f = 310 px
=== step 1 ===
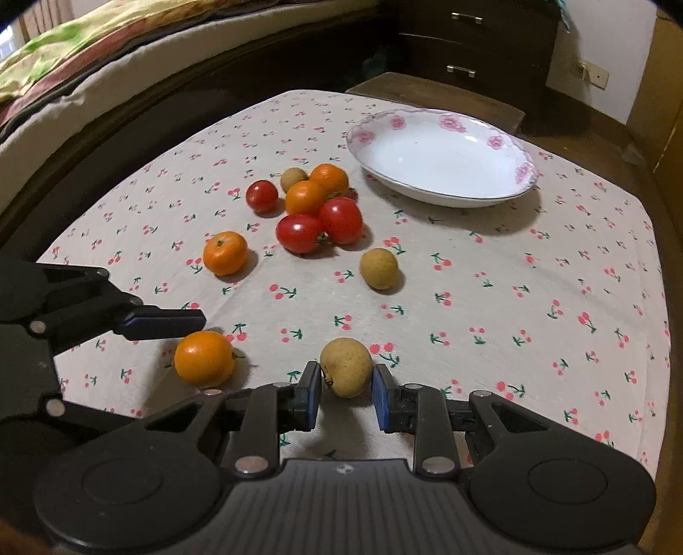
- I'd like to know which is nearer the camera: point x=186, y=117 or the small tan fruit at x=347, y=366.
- The small tan fruit at x=347, y=366
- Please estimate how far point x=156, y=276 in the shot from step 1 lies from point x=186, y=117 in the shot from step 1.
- 32.6 centimeters
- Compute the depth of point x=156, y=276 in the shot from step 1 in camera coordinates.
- 22.5 centimeters
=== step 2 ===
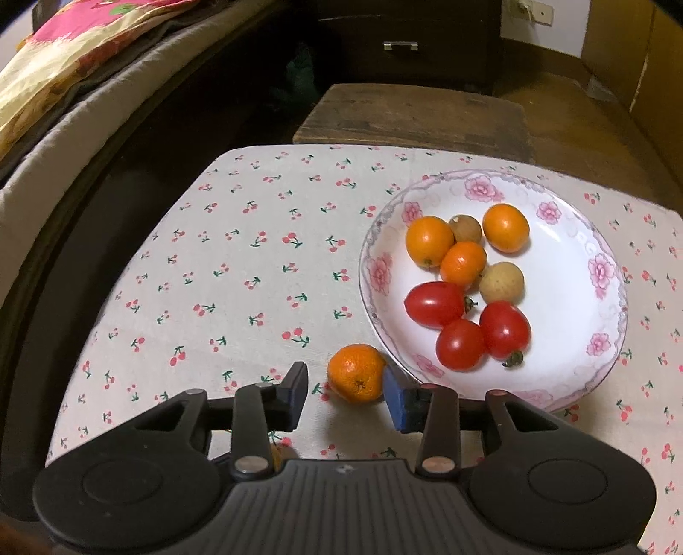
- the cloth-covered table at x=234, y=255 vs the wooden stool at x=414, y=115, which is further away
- The wooden stool
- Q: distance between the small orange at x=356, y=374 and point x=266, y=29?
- 76.3 centimeters
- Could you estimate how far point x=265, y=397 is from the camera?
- 9.8 centimeters
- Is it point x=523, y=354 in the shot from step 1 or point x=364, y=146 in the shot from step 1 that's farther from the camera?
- Point x=364, y=146 in the shot from step 1
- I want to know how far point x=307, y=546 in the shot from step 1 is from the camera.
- 3.6 centimeters
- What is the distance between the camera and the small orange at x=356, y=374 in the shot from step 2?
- 16.1 centimeters
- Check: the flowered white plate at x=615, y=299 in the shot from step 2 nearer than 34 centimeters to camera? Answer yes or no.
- Yes
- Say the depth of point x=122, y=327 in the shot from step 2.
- 23.1 centimeters
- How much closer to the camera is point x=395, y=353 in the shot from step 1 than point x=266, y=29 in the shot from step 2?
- 33.1 centimeters
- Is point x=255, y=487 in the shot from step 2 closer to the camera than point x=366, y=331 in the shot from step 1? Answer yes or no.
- Yes
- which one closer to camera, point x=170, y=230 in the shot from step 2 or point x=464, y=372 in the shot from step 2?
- Point x=464, y=372 in the shot from step 2
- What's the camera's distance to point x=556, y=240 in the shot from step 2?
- 20.5 centimeters
